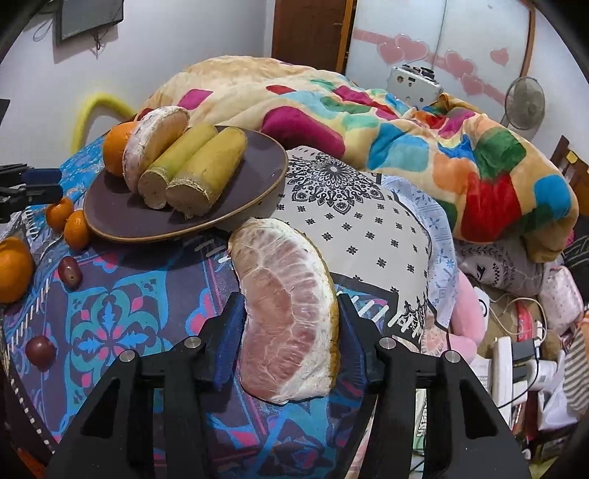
the peeled pomelo wedge at column 289, row 358 real width: 4.5 cm
closer: the big orange at column 115, row 140 or the colourful blanket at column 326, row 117: The big orange
the brown plate at column 115, row 213–the peeled pomelo wedge at column 289, row 358 distance: 17.1 cm
depth to the peeled pomelo wedge at column 289, row 358: 9.2 cm
the brown plate depth from viewpoint: 14.8 cm
